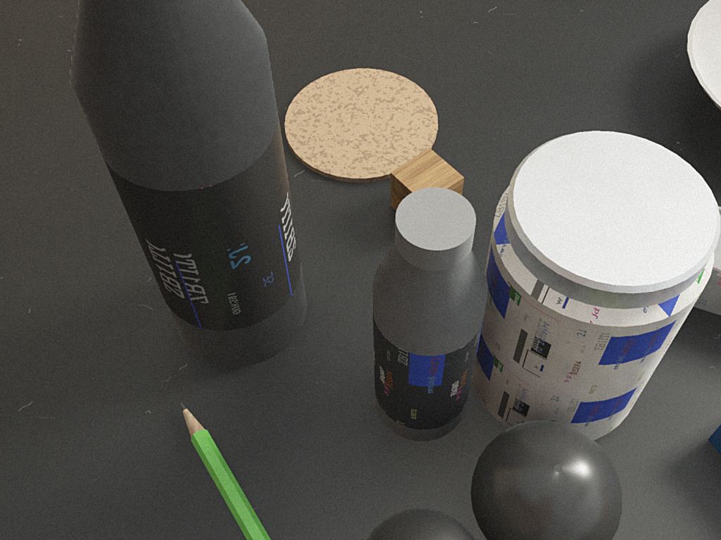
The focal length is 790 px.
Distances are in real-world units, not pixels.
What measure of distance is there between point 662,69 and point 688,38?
35mm

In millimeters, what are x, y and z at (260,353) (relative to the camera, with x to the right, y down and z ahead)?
(-54, 45, 432)

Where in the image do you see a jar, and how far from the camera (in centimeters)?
(590, 278), 29.3 centimeters

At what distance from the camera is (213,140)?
29.8 centimetres

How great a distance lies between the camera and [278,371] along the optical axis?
43.6 centimetres

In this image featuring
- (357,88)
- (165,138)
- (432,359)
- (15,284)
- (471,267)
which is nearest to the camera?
(165,138)

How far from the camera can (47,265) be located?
481 mm

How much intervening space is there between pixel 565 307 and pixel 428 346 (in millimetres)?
58

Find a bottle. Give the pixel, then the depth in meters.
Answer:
(427, 316), 0.315 meters

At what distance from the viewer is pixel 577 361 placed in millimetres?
330

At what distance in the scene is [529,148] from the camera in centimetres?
52.5

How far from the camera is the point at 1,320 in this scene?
18.09 inches

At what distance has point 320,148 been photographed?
52.5 centimetres

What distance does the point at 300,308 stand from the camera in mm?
438

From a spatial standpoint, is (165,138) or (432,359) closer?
(165,138)

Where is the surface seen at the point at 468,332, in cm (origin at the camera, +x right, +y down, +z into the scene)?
(4.5, 2.6, 33.0)

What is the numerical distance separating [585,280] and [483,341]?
96 mm

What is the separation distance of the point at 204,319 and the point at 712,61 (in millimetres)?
392

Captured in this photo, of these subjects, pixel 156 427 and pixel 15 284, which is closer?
pixel 156 427
